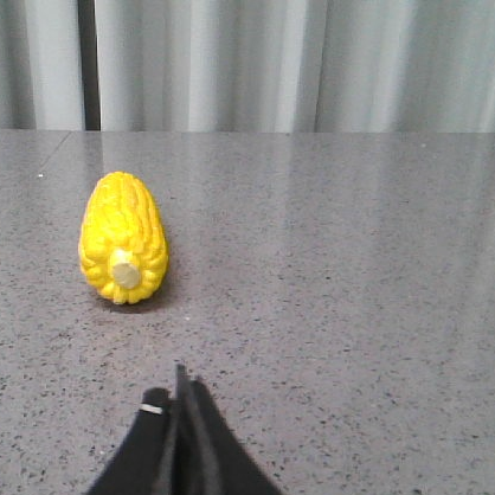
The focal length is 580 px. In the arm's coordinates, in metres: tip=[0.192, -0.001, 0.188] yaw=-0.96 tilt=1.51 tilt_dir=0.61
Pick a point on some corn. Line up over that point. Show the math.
Corn: at (122, 237)
Where the gripper would land: below the picture
Gap right in the picture ≈ -0.029 m
Gap up in the picture ≈ 0.197 m
Picture right, in the arm's axes = (cos(yaw), sin(yaw)) = (cos(-0.96), sin(-0.96)) = (0.574, -0.819)
Picture up, in the arm's axes = (-sin(yaw), cos(yaw)) = (0.819, 0.574)
Move = gap right × picture right + gap up × picture up = -0.029 × (0.574, -0.819) + 0.197 × (0.819, 0.574) = (0.145, 0.137) m
Target = tip + move = (0.192, -0.001) + (0.145, 0.137) = (0.337, 0.136) m
Length of the move = √(0.145² + 0.137²) = 0.199 m
Lined up before moving (within 0.02 m)? 0.199 ≥ 0.02, so no
